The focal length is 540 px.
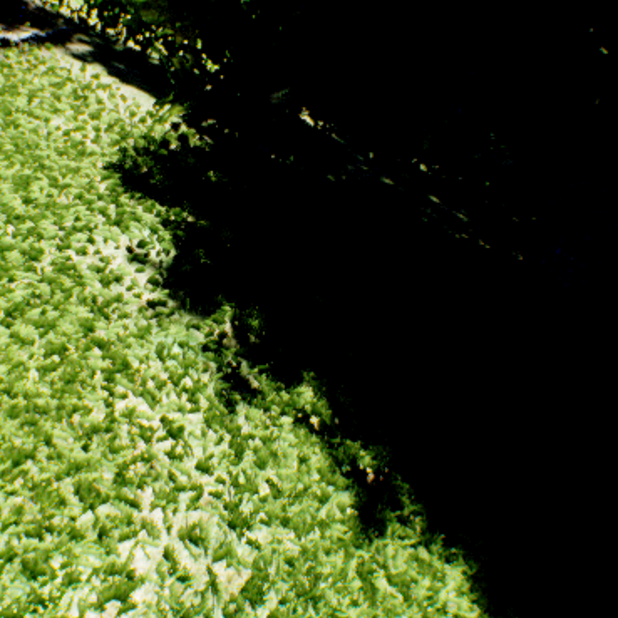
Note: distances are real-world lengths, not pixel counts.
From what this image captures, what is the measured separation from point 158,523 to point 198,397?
0.82 meters

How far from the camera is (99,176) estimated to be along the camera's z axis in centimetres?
492

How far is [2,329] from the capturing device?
120 inches

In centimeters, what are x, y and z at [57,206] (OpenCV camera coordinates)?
(-211, -85, 416)

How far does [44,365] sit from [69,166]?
248 centimetres

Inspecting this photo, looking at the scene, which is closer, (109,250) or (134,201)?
(109,250)

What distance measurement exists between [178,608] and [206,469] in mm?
717

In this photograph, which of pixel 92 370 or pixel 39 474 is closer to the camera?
pixel 39 474

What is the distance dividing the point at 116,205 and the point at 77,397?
222 cm

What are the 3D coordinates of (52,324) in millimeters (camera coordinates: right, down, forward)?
(-1636, 89, 3253)

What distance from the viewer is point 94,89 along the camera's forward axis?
6.40m

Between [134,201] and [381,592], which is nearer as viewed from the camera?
[381,592]

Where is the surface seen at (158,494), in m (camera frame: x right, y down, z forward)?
(-0.78, 0.92, 2.78)

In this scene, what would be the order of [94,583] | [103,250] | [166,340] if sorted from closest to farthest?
[94,583], [166,340], [103,250]

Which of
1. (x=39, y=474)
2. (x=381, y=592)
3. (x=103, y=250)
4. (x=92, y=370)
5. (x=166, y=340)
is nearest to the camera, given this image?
(x=39, y=474)

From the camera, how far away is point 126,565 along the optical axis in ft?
8.08

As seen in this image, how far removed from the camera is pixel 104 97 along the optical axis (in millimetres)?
6459

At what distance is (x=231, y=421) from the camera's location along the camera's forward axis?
3.38m

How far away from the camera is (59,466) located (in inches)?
101

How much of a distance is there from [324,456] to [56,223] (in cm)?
270

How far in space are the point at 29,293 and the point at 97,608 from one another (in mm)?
1961

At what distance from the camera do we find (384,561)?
10.1ft

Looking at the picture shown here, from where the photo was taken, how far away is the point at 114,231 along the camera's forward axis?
14.0ft
